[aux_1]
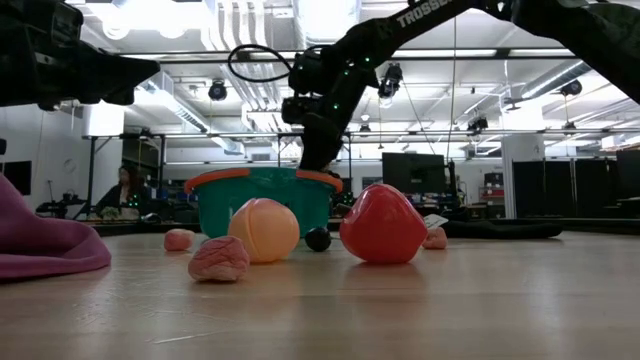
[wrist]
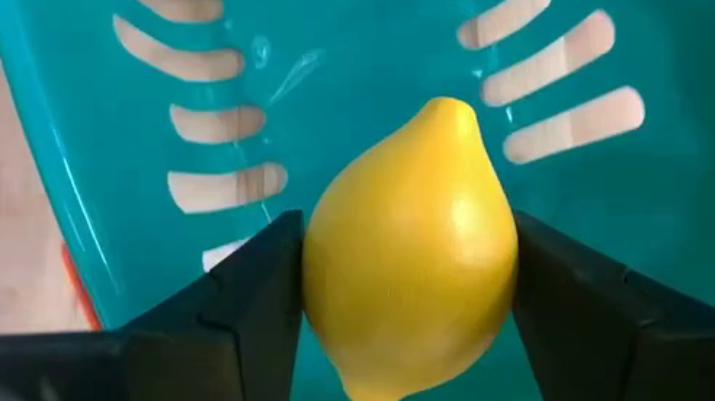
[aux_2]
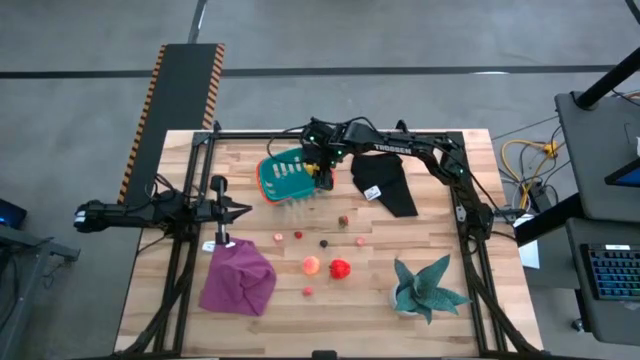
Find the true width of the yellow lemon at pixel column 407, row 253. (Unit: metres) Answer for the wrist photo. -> The yellow lemon at pixel column 407, row 253: about 0.042 metres.
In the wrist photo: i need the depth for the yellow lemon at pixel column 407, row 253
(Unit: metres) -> The depth is 0.081 metres.
